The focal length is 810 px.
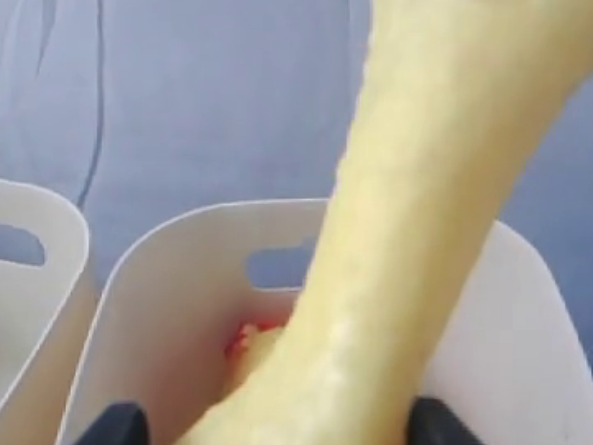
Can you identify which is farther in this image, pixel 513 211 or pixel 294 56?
pixel 513 211

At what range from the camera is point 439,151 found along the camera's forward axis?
0.099m

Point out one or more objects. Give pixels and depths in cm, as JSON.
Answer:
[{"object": "yellow rubber chicken", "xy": [408, 261], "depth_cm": 10.1}]

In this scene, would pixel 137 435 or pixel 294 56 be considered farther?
pixel 294 56

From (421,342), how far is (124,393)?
0.237m

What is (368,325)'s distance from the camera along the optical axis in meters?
0.102

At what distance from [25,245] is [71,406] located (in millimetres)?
168

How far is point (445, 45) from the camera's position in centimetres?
9.8

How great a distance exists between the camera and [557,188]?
542 millimetres

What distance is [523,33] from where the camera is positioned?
9.6cm

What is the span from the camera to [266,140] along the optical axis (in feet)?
1.856

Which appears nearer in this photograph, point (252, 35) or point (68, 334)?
point (68, 334)

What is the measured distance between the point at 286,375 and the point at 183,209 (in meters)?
0.536

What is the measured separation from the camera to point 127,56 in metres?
0.544

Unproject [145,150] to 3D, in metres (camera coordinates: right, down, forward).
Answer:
(-0.112, -0.054, 0.598)

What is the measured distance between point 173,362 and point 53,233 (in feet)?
0.271

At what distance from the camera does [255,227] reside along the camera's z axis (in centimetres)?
37.3

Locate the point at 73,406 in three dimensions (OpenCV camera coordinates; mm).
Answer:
(-78, 64, 280)
